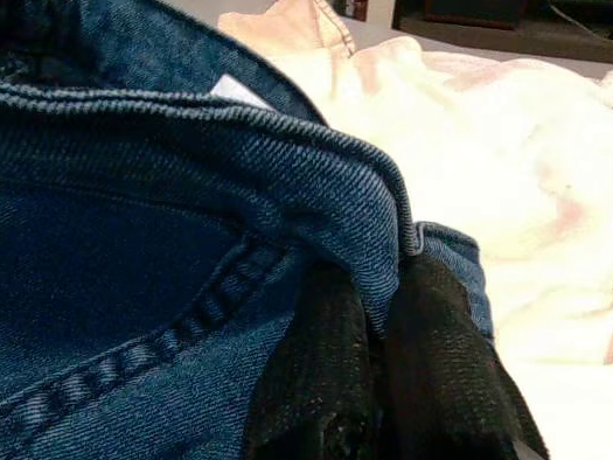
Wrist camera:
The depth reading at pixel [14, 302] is 102 millimeters.
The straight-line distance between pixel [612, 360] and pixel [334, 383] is 173 millimeters.
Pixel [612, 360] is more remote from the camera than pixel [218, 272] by 77 millimeters.
